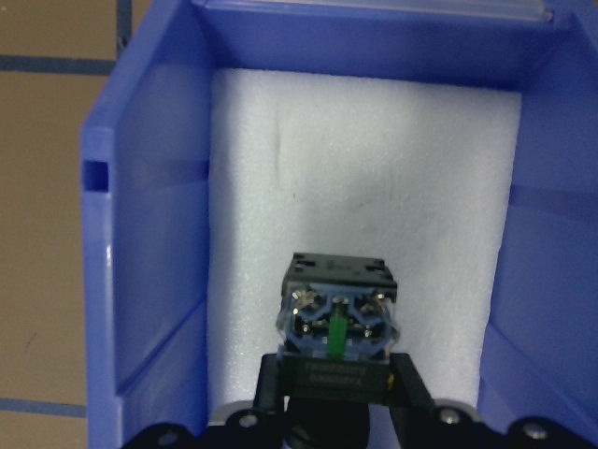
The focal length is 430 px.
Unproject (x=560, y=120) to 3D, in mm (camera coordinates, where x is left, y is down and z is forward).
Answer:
(-120, -49, 201)

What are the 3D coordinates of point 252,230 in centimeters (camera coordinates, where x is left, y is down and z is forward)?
(2.9, 0.3, 25.3)

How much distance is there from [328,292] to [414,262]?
11.0 cm

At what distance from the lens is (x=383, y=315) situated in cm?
15.4

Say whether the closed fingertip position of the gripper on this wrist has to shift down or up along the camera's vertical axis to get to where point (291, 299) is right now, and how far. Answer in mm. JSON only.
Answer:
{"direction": "up", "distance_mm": 31}

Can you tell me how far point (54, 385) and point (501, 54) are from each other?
1.157ft

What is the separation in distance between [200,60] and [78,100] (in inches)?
4.22

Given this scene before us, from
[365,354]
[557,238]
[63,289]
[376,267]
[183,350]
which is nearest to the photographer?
[365,354]

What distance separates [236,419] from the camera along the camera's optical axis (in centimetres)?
11.2

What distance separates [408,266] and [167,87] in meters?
0.160

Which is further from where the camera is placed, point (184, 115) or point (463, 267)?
point (463, 267)

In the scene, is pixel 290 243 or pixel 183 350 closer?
pixel 183 350

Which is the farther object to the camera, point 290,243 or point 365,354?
point 290,243

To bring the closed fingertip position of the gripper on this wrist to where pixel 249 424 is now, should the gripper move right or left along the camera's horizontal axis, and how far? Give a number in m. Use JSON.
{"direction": "left", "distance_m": 0.026}

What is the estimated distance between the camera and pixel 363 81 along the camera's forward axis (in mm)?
241

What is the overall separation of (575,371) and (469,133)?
130mm

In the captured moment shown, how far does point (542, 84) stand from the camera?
219 millimetres

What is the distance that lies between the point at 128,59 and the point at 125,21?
130 millimetres

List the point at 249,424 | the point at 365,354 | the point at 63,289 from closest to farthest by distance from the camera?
1. the point at 249,424
2. the point at 365,354
3. the point at 63,289

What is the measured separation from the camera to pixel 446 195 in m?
0.246

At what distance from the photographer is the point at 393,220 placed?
249mm

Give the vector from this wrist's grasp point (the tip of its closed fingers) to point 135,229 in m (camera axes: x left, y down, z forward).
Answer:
(0.076, -0.056, 0.006)

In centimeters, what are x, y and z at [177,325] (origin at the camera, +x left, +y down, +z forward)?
(6.3, 5.1, 22.0)

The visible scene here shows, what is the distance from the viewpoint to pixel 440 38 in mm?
210

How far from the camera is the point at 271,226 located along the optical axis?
25.3 centimetres

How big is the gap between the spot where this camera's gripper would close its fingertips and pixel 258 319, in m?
0.107

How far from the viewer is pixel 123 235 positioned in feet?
0.519
